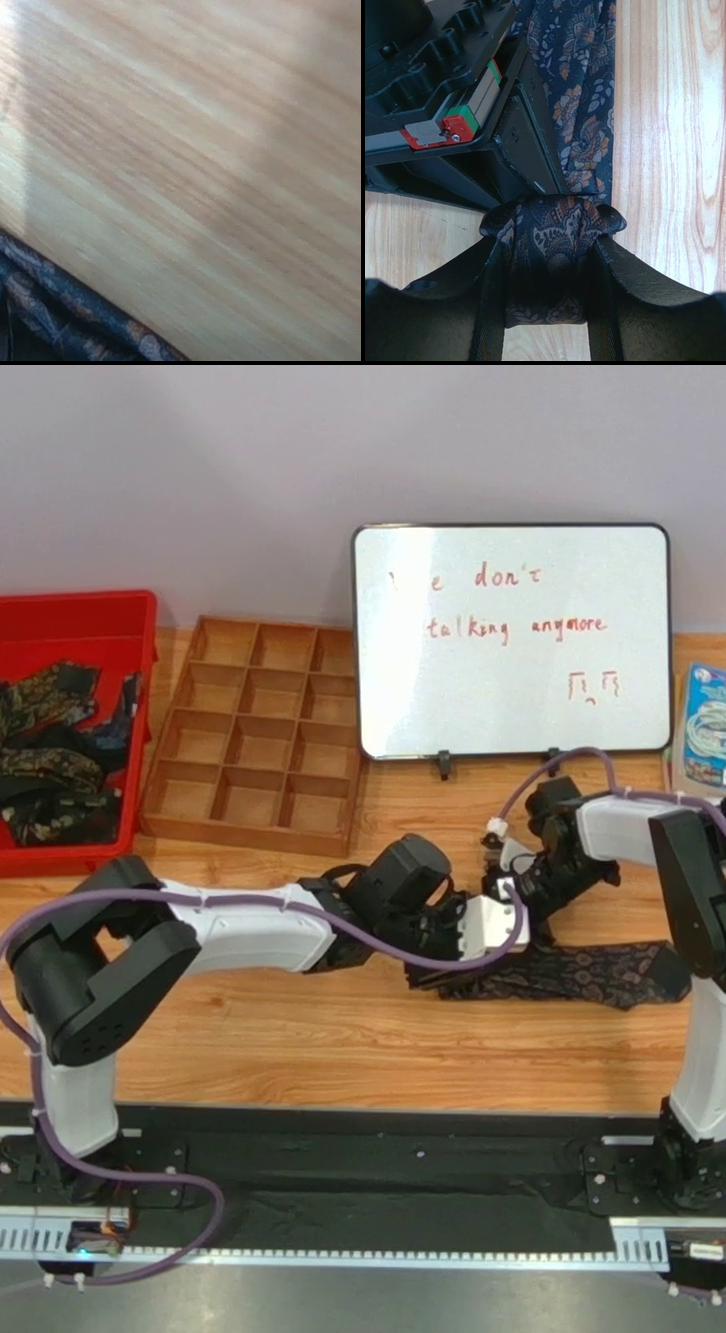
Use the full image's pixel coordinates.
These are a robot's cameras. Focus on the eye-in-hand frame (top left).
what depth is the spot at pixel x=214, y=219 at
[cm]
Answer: 7.1 cm
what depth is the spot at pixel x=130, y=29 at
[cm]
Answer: 5.8 cm
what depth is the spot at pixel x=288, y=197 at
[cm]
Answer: 6.1 cm
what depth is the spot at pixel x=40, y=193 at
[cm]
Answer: 9.5 cm
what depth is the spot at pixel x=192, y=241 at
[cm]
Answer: 7.7 cm
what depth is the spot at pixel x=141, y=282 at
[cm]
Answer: 9.4 cm
